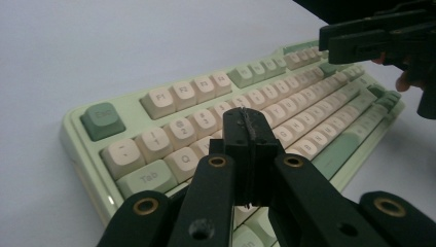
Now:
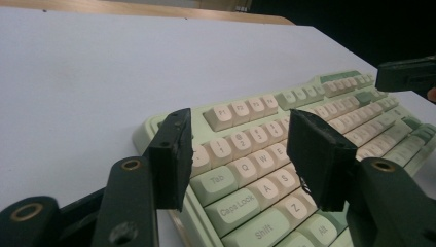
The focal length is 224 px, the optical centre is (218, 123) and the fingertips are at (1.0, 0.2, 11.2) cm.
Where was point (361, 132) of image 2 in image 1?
[324, 105]
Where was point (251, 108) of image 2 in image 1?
[197, 89]
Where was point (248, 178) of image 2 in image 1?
[189, 171]
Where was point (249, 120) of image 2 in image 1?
[197, 103]
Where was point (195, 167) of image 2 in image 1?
[121, 166]
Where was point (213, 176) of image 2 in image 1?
[144, 174]
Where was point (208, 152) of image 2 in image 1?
[139, 147]
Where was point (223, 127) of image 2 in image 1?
[164, 113]
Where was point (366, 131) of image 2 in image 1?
[329, 103]
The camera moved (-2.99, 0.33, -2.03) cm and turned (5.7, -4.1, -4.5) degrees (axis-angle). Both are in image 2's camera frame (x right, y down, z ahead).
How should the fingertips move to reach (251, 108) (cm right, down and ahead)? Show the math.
Same point in image 1: (197, 89)
Lens distortion: small
Corrected for the turn = (197, 89) rotated by (-5.7, 4.1, 4.5) degrees = (215, 111)
Parallax in x = 215 − 251 = -36 px
Pixels from centre = 215 − 218 = -3 px
Depth = (focal length × move right − pixels from centre × move ahead) ÷ parallax = (224 × (-2.99) − (-3) × (-2.03)) ÷ (-36) = (-669.76 − 6.09) ÷ (-36) = -675.85 ÷ (-36) = 18.8 cm
Right of the camera = (x − centre x) × depth ÷ focal length = (251 − 218) × 18.8 ÷ 224 = 2.8 cm
Down from the camera = (y − centre y) × depth ÷ focal length = (108 − 123) × 18.8 ÷ 224 = -1.3 cm
Offset = (right, down, depth) − fingertips = (2.8, -1.3, 18.8) − (1.0, 0.2, 11.2) = (1.8, -1.5, 7.6) cm
Between the fingers? no
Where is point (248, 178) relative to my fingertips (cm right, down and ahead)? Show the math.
Same point in image 1: (189, 171)
Lens distortion: small
Corrected for the turn = (189, 171) rotated by (-5.7, 4.1, 4.5) degrees = (200, 193)
Parallax in x = 200 − 248 = -48 px
Pixels from centre = 200 − 218 = -18 px
Depth = (focal length × move right − pixels from centre × move ahead) ÷ parallax = (224 × (-2.99) − (-18) × (-2.03)) ÷ (-48) = (-669.76 − 36.54) ÷ (-48) = -706.3 ÷ (-48) = 14.7 cm
Right of the camera = (x − centre x) × depth ÷ focal length = (248 − 218) × 14.7 ÷ 224 = 2.0 cm
Down from the camera = (y − centre y) × depth ÷ focal length = (178 − 123) × 14.7 ÷ 224 = 3.6 cm
Offset = (right, down, depth) − fingertips = (2.0, 3.6, 14.7) − (1.0, 0.2, 11.2) = (1.0, 3.4, 3.5) cm
Between the fingers? no
